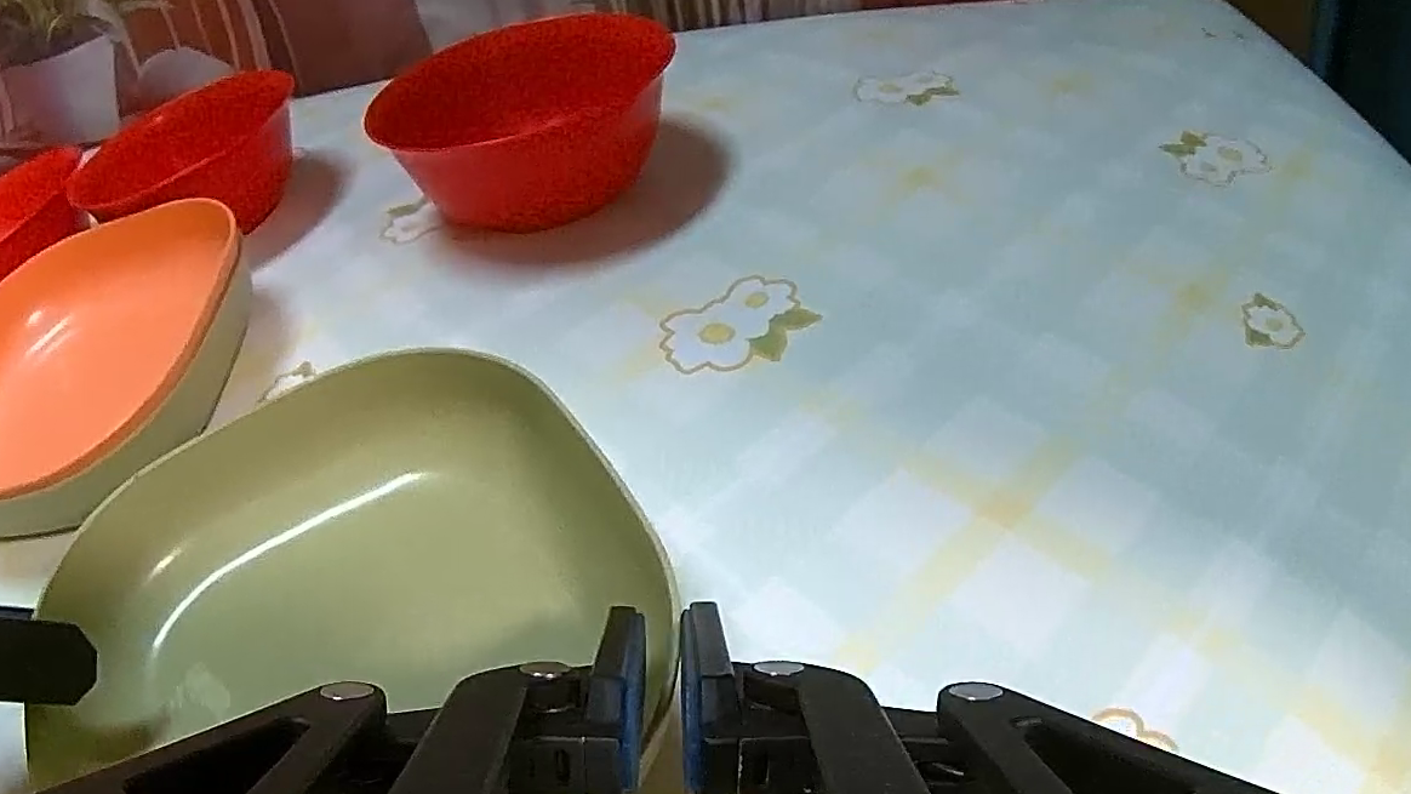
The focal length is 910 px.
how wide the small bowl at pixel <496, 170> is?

Around 0.097 meters across.

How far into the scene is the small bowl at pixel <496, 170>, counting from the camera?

The depth is 0.303 meters.

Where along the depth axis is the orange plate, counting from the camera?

The depth is 0.328 meters.

